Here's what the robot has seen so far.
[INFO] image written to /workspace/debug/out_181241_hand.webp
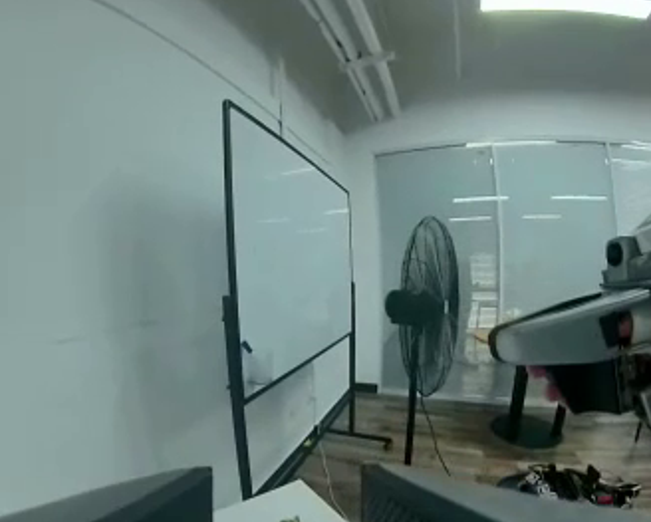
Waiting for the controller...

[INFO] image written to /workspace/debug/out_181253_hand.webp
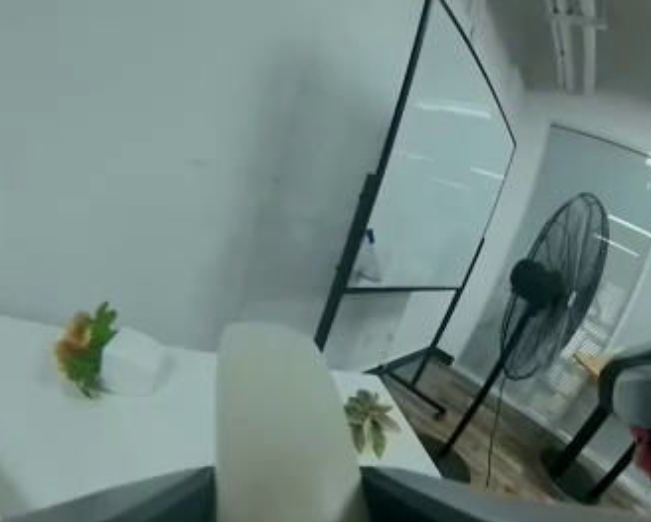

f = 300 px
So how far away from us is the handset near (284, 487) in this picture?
7.0 cm.
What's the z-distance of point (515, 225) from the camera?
238.9 cm.
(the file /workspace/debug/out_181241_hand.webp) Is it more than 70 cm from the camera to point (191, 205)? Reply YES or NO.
YES.
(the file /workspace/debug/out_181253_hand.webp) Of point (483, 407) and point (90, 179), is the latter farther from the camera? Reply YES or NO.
NO.
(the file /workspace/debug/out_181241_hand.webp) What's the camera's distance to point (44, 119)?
55.4 cm.
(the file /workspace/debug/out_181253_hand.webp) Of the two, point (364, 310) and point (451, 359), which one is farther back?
Point (451, 359).
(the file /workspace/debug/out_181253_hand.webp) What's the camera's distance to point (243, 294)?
96.4 cm.
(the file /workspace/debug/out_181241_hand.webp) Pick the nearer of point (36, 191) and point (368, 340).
Point (36, 191).
